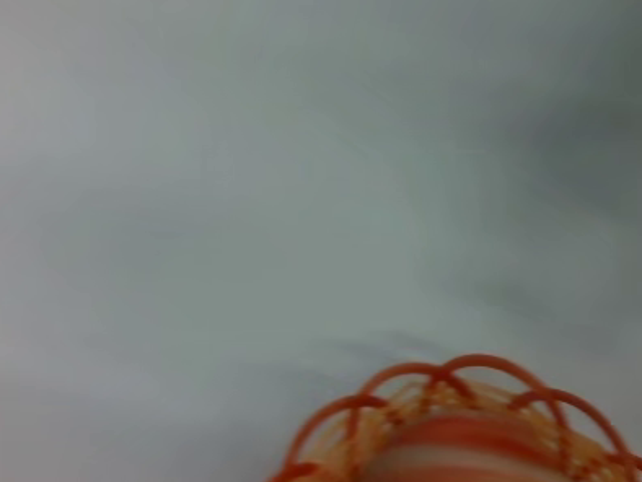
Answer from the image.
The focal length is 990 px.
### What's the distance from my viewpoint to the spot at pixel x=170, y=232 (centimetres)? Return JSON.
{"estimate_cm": 38.7}

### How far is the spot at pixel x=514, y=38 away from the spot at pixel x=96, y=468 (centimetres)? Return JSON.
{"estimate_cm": 26.3}

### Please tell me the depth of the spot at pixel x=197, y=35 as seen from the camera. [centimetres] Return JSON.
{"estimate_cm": 45.3}

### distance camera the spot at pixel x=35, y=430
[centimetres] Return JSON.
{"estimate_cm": 33.7}

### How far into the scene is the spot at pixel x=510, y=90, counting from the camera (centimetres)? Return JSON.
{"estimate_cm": 43.4}

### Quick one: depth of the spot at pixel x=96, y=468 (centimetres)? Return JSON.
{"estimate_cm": 32.9}

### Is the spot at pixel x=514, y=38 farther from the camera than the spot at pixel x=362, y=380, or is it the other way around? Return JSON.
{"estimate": "spot at pixel x=514, y=38"}

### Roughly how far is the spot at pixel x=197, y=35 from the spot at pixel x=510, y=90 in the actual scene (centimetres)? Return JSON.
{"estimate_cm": 14.2}

